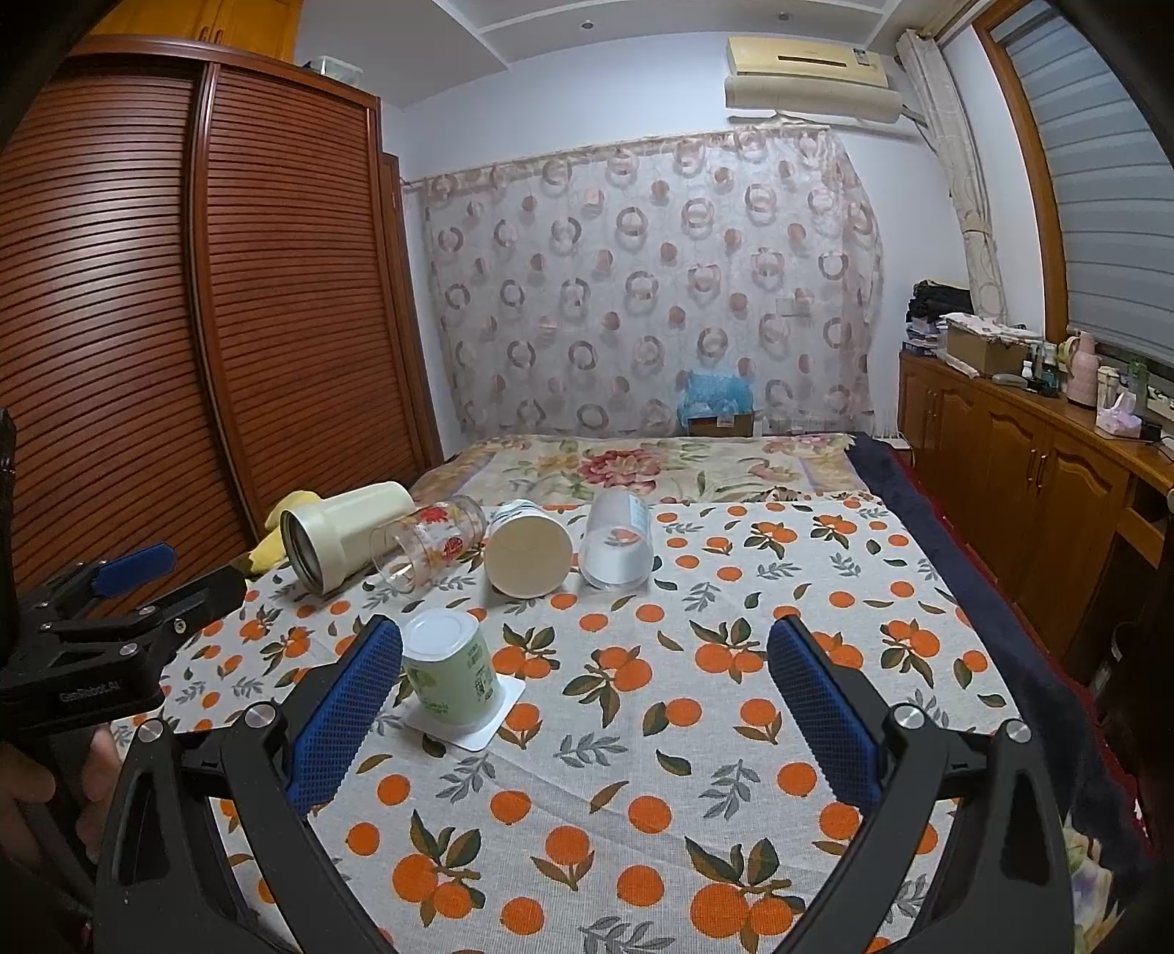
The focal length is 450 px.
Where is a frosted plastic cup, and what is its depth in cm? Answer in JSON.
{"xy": [617, 541], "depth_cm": 34.1}
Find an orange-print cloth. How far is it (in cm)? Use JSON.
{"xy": [650, 800], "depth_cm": 18.4}
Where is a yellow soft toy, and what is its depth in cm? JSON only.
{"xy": [266, 555], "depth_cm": 60.2}
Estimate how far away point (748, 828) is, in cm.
15.9
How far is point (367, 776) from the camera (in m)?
0.20
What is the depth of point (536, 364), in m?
2.29
